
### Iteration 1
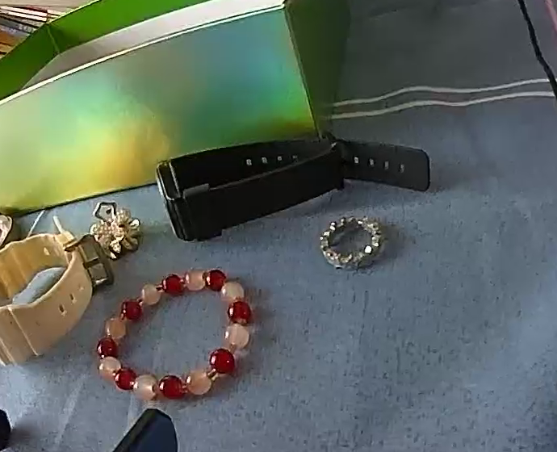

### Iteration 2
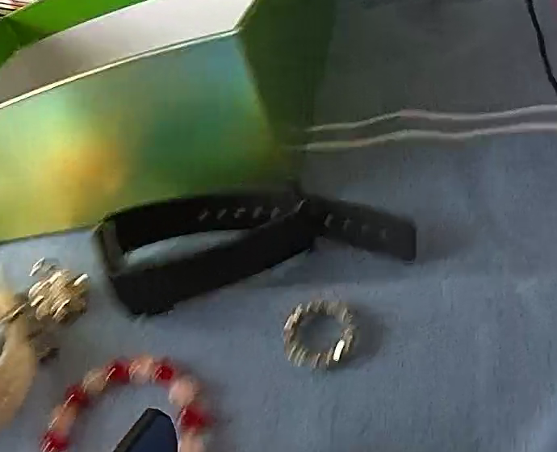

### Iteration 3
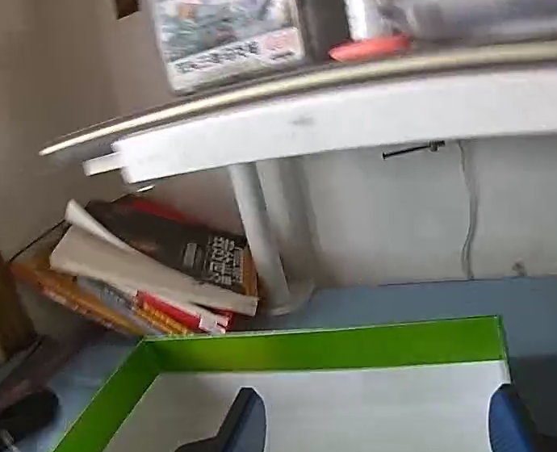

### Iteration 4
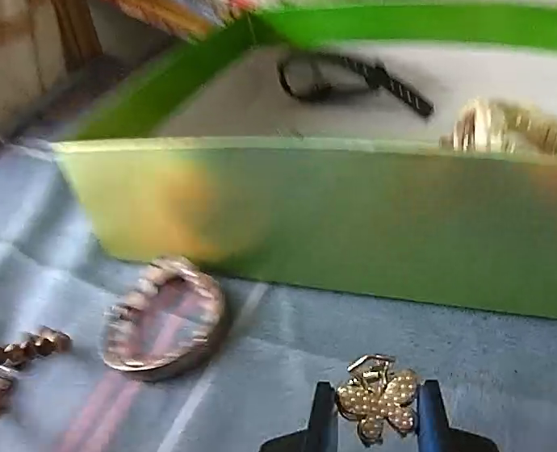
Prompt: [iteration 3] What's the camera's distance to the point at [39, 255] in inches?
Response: The depth of the point at [39, 255] is 22.6 inches.

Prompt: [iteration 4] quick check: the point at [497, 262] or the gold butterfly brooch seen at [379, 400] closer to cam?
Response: The nearer to the camera, of the point at [497, 262] and the gold butterfly brooch seen at [379, 400], is the gold butterfly brooch seen at [379, 400].

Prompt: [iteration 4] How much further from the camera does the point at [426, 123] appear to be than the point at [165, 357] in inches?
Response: Behind the point at [165, 357], at a greater camera distance, sits the point at [426, 123], by 4.2 inches.

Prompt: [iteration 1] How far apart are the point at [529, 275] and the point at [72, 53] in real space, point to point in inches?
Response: In the real scene, the point at [529, 275] and the point at [72, 53] are separated by 16.8 inches, point to point.

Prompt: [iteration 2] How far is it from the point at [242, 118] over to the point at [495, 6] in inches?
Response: The point at [242, 118] and the point at [495, 6] are 8.0 inches apart.

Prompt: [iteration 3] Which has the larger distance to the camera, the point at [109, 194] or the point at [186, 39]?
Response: As for the point at [109, 194] and the point at [186, 39], the farther away is the point at [109, 194].

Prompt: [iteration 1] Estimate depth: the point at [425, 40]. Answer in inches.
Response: The point at [425, 40] sits 11.5 inches from the camera.

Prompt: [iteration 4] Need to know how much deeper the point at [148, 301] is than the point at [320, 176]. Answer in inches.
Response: The distance from the camera to the point at [148, 301] exceeds that to the point at [320, 176] by 2.4 inches.

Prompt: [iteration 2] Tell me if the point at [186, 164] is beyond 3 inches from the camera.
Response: yes

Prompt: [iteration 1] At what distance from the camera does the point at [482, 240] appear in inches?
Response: The point at [482, 240] appears at a camera distance of 6.3 inches.

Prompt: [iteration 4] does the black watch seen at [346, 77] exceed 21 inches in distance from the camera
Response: no

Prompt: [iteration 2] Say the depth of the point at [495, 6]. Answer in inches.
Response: Along the camera's viewing axis, the point at [495, 6] is 10.5 inches out.

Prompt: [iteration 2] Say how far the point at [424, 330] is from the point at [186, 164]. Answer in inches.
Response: From the point at [424, 330] to the point at [186, 164] it is 4.1 inches.

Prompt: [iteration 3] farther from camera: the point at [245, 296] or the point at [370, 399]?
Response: Comparing the point at [245, 296] with the point at [370, 399], the object at greater depth is the point at [245, 296].

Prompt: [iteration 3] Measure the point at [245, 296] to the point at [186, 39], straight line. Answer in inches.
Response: A string stretched from the point at [245, 296] to the point at [186, 39] would measure 9.9 inches.

